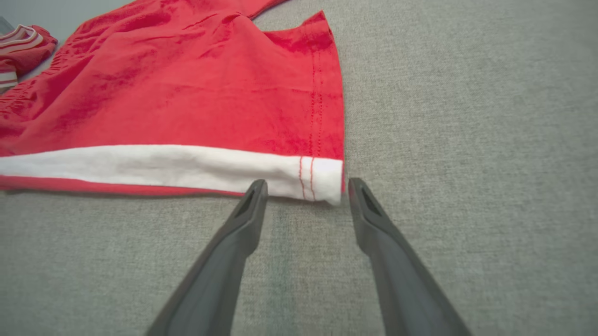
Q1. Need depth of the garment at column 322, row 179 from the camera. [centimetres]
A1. 9.7

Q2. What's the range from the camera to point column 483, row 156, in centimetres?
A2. 10.3

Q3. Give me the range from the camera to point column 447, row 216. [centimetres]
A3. 9.6

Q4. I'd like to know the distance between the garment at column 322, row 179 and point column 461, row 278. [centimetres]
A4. 6.6

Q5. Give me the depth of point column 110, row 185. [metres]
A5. 0.133

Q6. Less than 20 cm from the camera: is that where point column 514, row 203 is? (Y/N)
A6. Y

